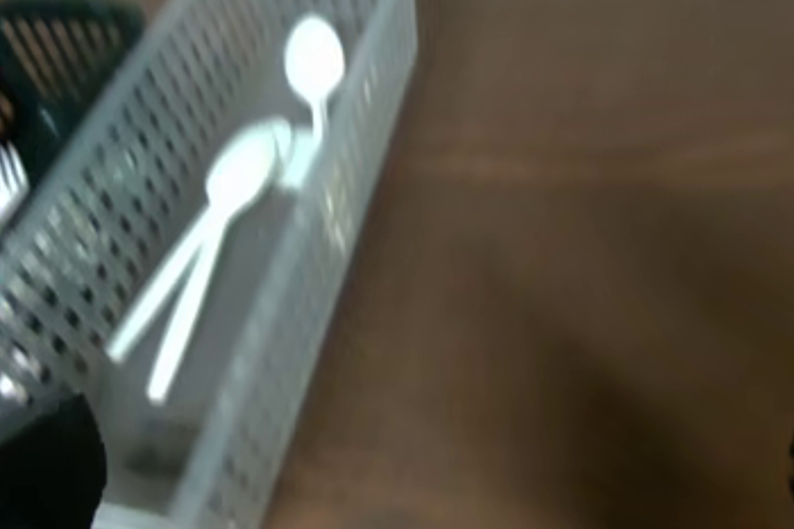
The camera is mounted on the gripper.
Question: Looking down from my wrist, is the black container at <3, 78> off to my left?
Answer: yes

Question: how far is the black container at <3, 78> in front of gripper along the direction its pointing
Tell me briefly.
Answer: The black container at <3, 78>: 13.9 inches.

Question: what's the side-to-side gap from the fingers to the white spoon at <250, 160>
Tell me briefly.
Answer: It comes to 4.3 inches to the left.

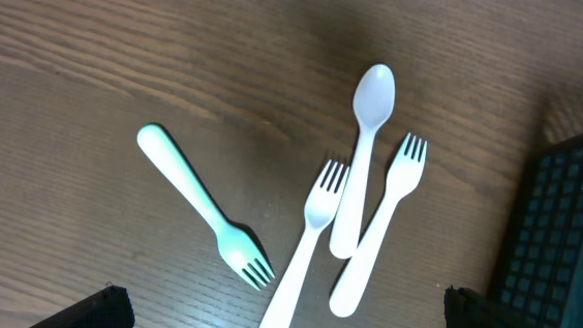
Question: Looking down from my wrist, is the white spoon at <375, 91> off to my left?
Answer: no

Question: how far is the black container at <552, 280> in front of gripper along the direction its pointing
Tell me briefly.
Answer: The black container at <552, 280>: 3.7 inches.

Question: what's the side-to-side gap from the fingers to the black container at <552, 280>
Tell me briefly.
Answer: It comes to 6.8 inches to the right.

